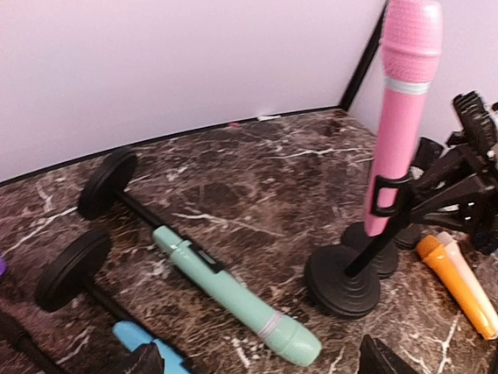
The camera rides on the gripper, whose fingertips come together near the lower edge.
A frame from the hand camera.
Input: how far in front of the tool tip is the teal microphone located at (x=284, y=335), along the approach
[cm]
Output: Estimated 15.5 centimetres.
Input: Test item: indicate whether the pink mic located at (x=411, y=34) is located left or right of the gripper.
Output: Looks like right.
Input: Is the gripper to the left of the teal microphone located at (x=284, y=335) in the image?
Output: Yes
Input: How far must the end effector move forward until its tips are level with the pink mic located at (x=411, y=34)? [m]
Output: Close to 0.121 metres.
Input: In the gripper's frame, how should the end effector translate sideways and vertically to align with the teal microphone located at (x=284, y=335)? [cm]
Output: Move the gripper 3.1 centimetres right and 16.8 centimetres down.
